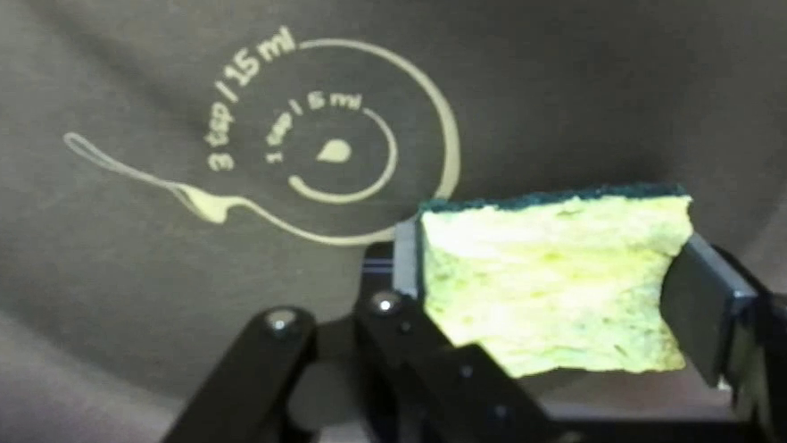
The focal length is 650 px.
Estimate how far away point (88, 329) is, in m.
0.195
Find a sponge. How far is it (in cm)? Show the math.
Location: (554, 277)
Edges: (554, 196), (561, 368)
Span in the image = sqrt((561 - 554)^2 + (368 - 196)^2) = 172 px
True span ≈ 4.3 cm
Distance = focal length * true span / span in the image = 650 * 4.3 / 172 = 16.2 cm
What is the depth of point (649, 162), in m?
0.156
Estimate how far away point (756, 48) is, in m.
0.138
